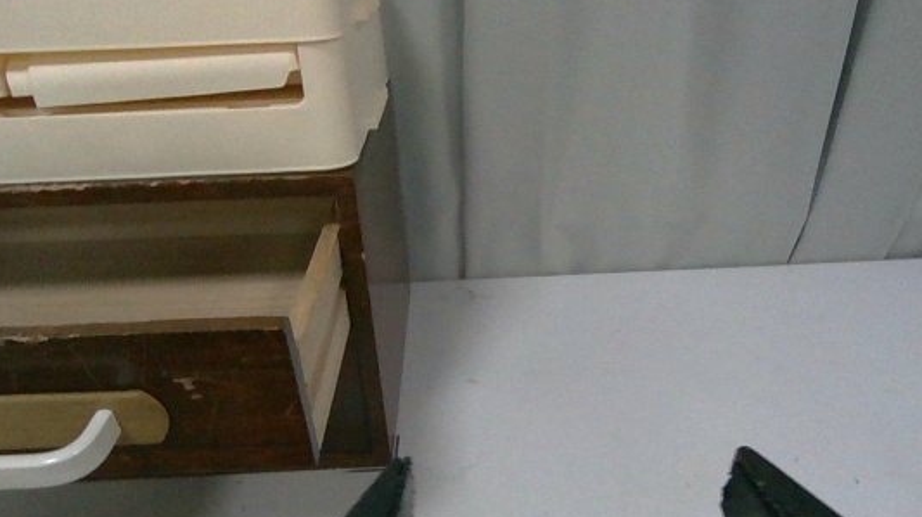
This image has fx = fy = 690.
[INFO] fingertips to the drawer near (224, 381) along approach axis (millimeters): 148
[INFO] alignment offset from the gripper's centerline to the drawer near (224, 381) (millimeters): left by 112, then down by 91
